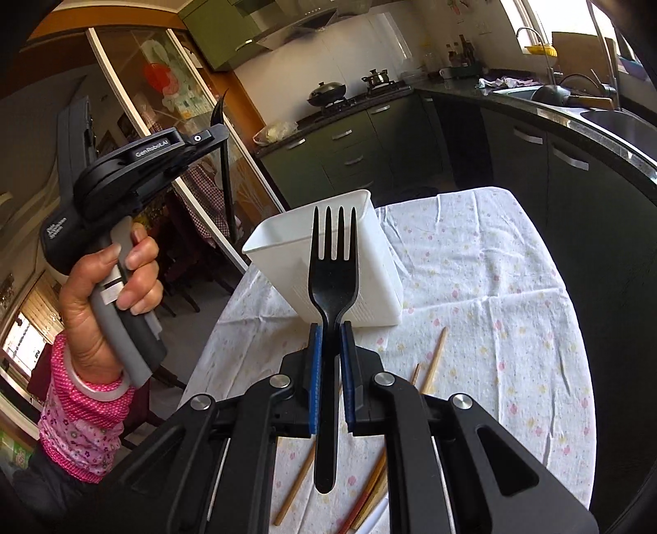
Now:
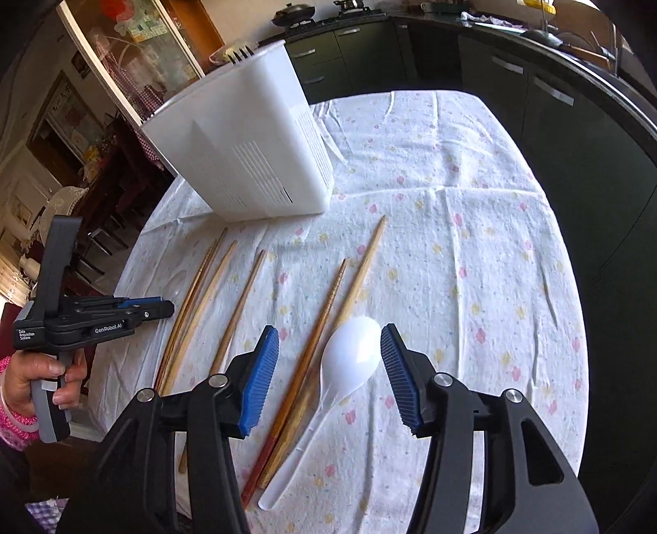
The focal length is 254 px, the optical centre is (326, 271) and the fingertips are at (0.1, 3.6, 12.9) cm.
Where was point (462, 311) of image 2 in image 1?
[500, 394]
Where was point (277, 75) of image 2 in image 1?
[371, 232]
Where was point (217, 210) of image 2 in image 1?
[302, 315]
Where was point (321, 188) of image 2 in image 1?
[397, 309]
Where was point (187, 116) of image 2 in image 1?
[294, 254]
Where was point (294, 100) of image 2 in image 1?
[381, 247]
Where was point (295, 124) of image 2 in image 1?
[383, 266]
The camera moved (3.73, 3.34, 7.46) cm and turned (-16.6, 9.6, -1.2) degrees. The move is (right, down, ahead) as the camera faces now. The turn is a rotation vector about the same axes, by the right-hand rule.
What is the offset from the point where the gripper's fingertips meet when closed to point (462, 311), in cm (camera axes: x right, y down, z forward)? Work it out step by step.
In image 1: (500, 394)
Lens distortion: too large to triangulate
Depth ≈ 15.2 cm
Right of the camera ≈ 9.1 cm
Down from the camera ≈ 2.7 cm
From the fingertips = (right, down, depth) − fingertips = (9.1, 2.7, 15.2) − (0.1, 3.6, 12.9) = (9.0, -0.9, 2.3) cm
Is that point where the fingertips would close? no
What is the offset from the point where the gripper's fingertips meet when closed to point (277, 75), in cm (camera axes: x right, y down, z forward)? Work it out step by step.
In image 1: (371, 232)
Lens distortion: too large to triangulate
Depth ≈ 12.8 cm
Right of the camera ≈ -3.2 cm
Down from the camera ≈ -12.9 cm
From the fingertips = (right, down, depth) − fingertips = (-3.2, -12.9, 12.8) − (0.1, 3.6, 12.9) = (-3.3, -16.5, -0.1) cm
Is that point where the fingertips would close? no
